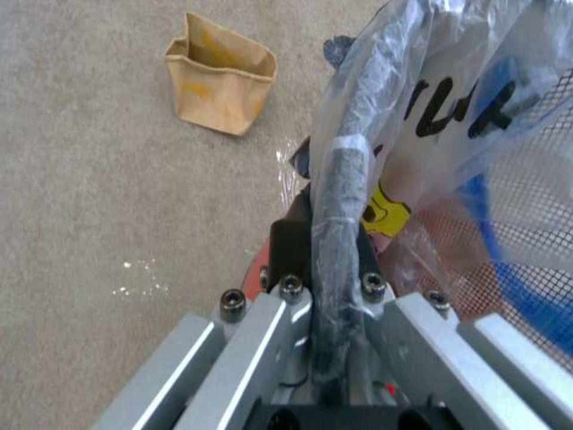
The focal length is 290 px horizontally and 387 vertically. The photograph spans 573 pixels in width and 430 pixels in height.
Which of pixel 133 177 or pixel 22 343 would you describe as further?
pixel 133 177

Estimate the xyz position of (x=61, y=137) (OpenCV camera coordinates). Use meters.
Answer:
(-0.328, -0.084, 0.422)

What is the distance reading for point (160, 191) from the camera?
433 millimetres

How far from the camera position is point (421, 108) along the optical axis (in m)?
0.153

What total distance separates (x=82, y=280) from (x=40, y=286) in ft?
0.149

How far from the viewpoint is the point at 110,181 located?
419 mm

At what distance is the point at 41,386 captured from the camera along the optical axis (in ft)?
1.086

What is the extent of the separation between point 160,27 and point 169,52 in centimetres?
14.5

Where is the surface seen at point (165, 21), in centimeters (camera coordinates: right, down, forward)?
(-22.5, -26.8, 54.0)

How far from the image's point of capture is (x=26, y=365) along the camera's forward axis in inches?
13.14

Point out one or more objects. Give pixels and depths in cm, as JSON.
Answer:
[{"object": "brown paper bag", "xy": [221, 74], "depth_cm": 46.3}]

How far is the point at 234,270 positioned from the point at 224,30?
28.7 centimetres

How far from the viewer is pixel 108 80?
0.470 metres

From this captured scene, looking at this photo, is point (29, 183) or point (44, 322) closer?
point (44, 322)

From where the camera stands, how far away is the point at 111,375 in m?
0.350

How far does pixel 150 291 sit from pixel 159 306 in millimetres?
20

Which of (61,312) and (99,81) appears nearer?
(61,312)

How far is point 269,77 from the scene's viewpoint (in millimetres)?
444
